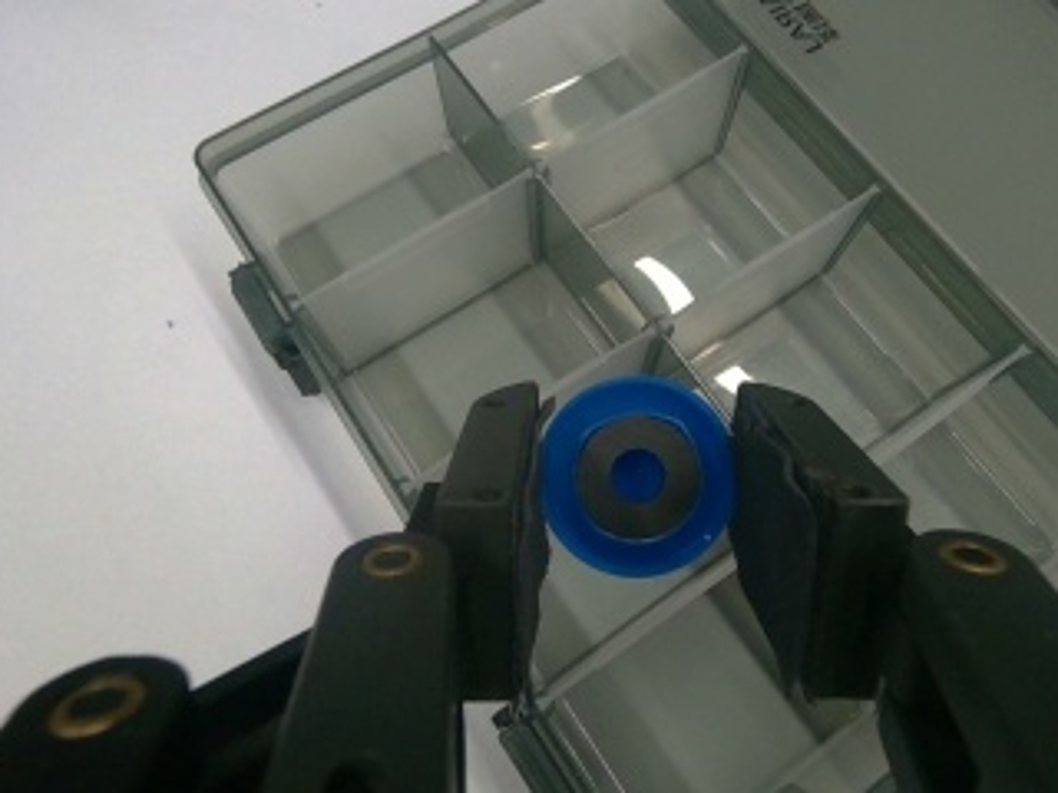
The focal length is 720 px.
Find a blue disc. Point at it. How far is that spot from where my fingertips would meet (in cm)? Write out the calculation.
Where the fingertips would meet: at (631, 438), depth ≈ 11.2 cm
Blue disc: at (629, 401), depth ≈ 9.0 cm
Forward = object depth - fingertip depth = 9.0 - 11.2 = -2.2 cm
Right of the fingertips ≈ -0.2 cm
Down from the fingertips ≈ -0.6 cm
Distance = sqrt(forward^2 + right^2 + down^2) = sqrt((-2.2)^2 + (-0.2)^2 + (-0.6)^2) = 2.3 cm
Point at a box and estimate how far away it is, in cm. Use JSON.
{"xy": [897, 206], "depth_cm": 16.4}
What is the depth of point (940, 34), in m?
0.222
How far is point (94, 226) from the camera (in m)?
0.207
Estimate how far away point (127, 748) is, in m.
0.048
